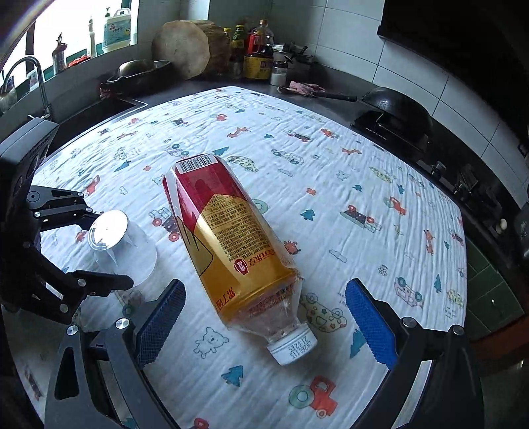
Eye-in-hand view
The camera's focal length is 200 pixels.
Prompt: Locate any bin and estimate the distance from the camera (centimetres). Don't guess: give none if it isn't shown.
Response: none

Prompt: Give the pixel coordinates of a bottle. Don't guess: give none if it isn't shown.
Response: x=231, y=247

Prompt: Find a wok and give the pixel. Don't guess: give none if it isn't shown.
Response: x=394, y=107

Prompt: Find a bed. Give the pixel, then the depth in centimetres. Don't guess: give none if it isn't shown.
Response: none

